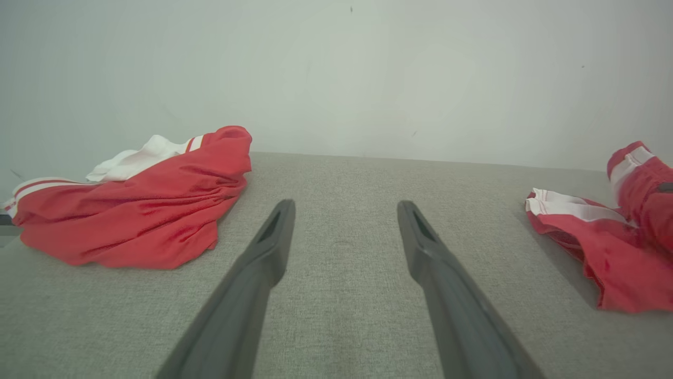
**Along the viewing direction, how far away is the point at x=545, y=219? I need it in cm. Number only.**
27.8

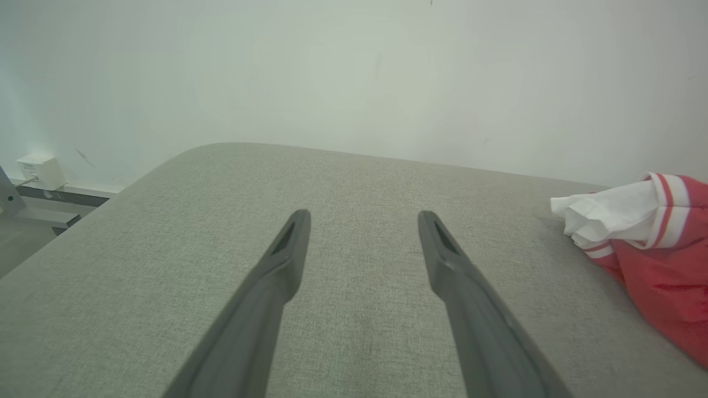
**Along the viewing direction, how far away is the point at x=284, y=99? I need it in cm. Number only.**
59.5

